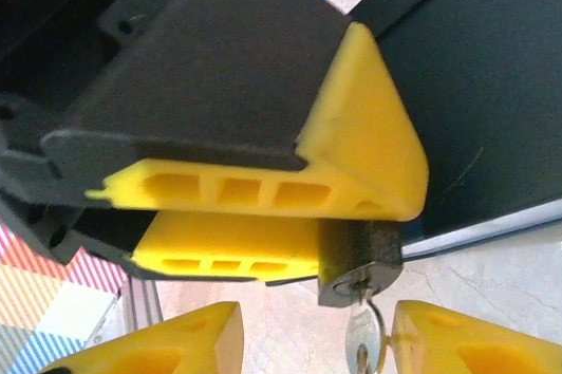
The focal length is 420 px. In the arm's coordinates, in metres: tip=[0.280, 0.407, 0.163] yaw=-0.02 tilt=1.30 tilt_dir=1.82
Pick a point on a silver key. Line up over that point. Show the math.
Silver key: pixel (363, 334)
Where the gripper would land: (317, 321)
Gap right in the picture ≈ 0.006 m
Gap up in the picture ≈ -0.002 m
Picture right, in the arm's axes = (cos(yaw), sin(yaw)) = (cos(-0.02), sin(-0.02)) = (1.000, -0.020)
Picture up, in the arm's axes = (-sin(yaw), cos(yaw)) = (0.020, 1.000)
Move = gap right · picture right + gap up · picture up = 0.006 · (1.000, -0.020) + (-0.002) · (0.020, 1.000) = (0.006, -0.002) m
Target = tip + move = (0.280, 0.407) + (0.006, -0.002) = (0.286, 0.405) m
Length of the move = √(0.006² + (-0.002)²) = 0.006 m
Lined up before moving (within 0.02 m)? 0.006 < 0.02, so yes
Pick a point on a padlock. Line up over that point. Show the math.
Padlock: pixel (360, 250)
Where the gripper would land: (317, 321)
Gap right in the picture ≈ 0.017 m
Gap up in the picture ≈ 0.009 m
Picture right, in the arm's axes = (cos(yaw), sin(yaw)) = (cos(-0.02), sin(-0.02)) = (1.000, -0.020)
Picture up, in the arm's axes = (-sin(yaw), cos(yaw)) = (0.020, 1.000)
Move = gap right · picture right + gap up · picture up = 0.017 · (1.000, -0.020) + 0.009 · (0.020, 1.000) = (0.017, 0.009) m
Target = tip + move = (0.280, 0.407) + (0.017, 0.009) = (0.297, 0.416) m
Length of the move = √(0.017² + 0.009²) = 0.019 m
Lined up before moving (within 0.02 m)? 0.019 < 0.02, so yes
